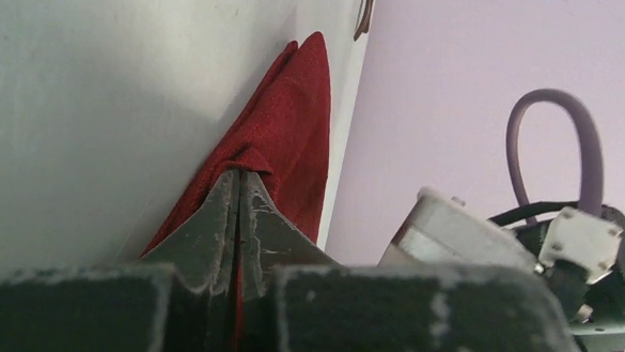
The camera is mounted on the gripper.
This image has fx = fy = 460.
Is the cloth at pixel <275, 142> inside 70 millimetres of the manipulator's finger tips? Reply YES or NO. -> YES
